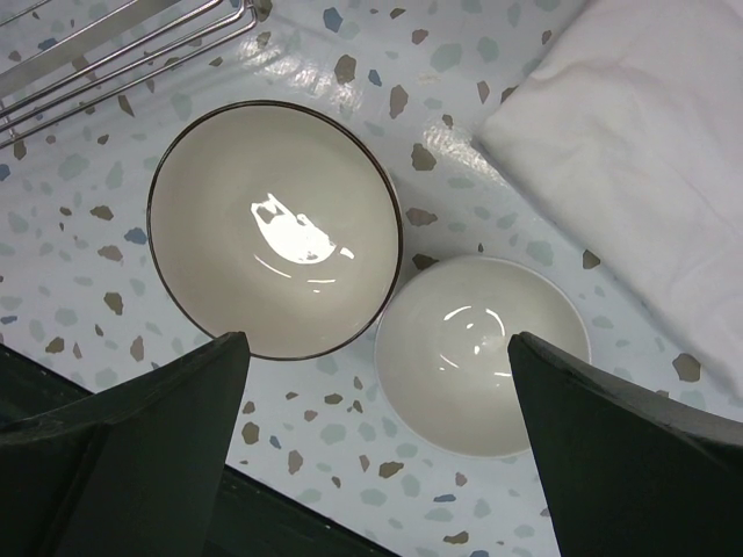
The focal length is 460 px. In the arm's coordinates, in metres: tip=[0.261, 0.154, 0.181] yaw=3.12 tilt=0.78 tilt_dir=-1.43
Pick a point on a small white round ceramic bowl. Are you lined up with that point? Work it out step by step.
Small white round ceramic bowl: pixel (447, 327)
Going straight down, the gripper lands at: (408, 295)
Offset right in the image ≈ 0.022 m
Offset up in the image ≈ -0.031 m
Image right, in the arm's axes = (cos(yaw), sin(yaw)) = (cos(3.12), sin(3.12)) = (-1.000, 0.022)
Image up, in the arm's axes = (-sin(yaw), cos(yaw)) = (-0.022, -1.000)
Move = offset right × image right + offset up × image up = 0.022 × (-1.000, 0.022) + (-0.031) × (-0.022, -1.000) = (-0.021, 0.031) m
Target = tip + move = (0.261, 0.154) + (-0.021, 0.031) = (0.240, 0.185) m
Length of the move = √((-0.021)² + 0.031²) = 0.037 m
Lined up (within 0.02 m)? 0.037 ≥ 0.02, so no
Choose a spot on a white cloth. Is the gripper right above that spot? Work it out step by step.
White cloth: pixel (620, 136)
Going straight down, the gripper lands at: (408, 295)
Offset right in the image ≈ 0.118 m
Offset up in the image ≈ 0.091 m
Image right, in the arm's axes = (cos(yaw), sin(yaw)) = (cos(3.12), sin(3.12)) = (-1.000, 0.022)
Image up, in the arm's axes = (-sin(yaw), cos(yaw)) = (-0.022, -1.000)
Move = offset right × image right + offset up × image up = 0.118 × (-1.000, 0.022) + 0.091 × (-0.022, -1.000) = (-0.120, -0.088) m
Target = tip + move = (0.261, 0.154) + (-0.120, -0.088) = (0.141, 0.066) m
Length of the move = √((-0.120)² + (-0.088)²) = 0.149 m
Lined up (within 0.02 m)? 0.149 ≥ 0.02, so no
